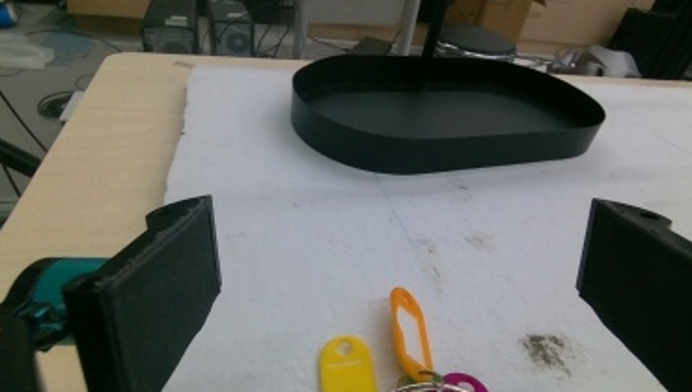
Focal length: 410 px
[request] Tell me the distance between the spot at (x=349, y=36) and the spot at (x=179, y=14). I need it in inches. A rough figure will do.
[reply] 56in
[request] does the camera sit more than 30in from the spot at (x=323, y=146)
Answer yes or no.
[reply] no
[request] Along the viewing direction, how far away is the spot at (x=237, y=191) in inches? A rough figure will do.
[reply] 10in
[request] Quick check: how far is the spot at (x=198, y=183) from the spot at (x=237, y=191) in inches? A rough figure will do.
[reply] 1in
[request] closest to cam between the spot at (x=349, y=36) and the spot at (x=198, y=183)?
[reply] the spot at (x=198, y=183)
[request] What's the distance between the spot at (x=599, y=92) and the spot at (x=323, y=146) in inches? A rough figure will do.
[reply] 16in
